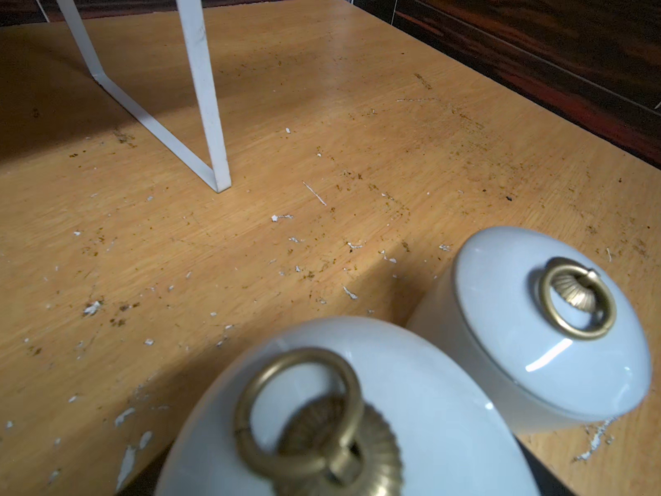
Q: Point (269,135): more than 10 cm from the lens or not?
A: Yes.
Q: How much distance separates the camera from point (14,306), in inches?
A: Around 6.0 in.
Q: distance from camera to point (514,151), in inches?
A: Around 12.6 in.
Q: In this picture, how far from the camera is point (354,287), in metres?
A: Around 0.187 m.
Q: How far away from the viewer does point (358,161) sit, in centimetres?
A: Around 26.4 cm.
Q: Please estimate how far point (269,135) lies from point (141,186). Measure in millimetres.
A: Around 115 mm.
